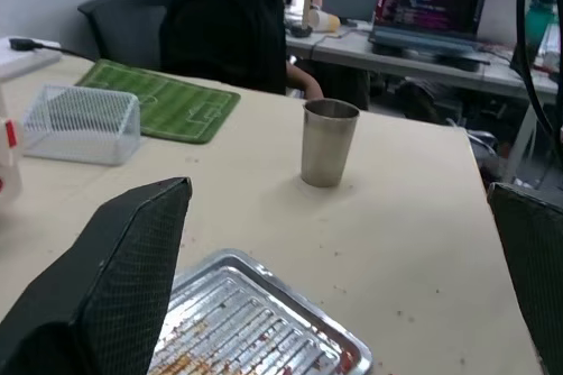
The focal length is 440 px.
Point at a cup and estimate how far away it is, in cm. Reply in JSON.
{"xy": [329, 119], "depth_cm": 45.8}
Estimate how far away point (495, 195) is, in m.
0.102
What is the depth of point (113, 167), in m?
0.474
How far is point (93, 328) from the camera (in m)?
0.060
